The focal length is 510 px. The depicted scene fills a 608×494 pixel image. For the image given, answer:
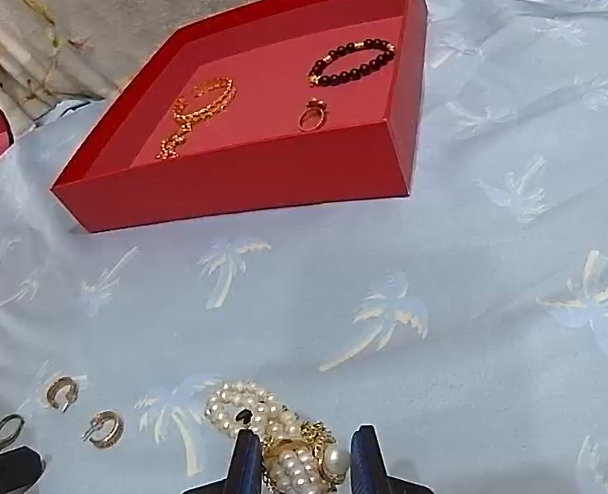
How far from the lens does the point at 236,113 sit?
1.320 feet

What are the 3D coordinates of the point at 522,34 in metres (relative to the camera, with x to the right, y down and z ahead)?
(0.161, -0.165, 0.340)

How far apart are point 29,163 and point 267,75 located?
0.967ft

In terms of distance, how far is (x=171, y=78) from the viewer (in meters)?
0.467

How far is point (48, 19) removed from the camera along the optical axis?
1.850 ft

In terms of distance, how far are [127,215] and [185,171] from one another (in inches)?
2.79

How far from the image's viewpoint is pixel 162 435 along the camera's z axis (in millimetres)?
197

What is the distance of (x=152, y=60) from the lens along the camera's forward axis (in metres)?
0.445

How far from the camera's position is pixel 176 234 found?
0.315 metres

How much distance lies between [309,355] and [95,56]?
0.567 meters

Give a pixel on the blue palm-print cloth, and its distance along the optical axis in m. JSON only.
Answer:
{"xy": [593, 259], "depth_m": 0.199}

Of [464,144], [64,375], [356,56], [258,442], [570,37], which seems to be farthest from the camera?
[356,56]

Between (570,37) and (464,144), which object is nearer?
(464,144)

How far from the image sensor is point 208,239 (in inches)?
11.74

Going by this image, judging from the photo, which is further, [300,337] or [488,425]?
[300,337]

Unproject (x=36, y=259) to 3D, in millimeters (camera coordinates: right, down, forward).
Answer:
(-207, 4, 361)

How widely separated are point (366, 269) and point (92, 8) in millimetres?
521

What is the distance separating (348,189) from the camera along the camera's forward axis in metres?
0.274

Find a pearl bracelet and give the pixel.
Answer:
(308,493)
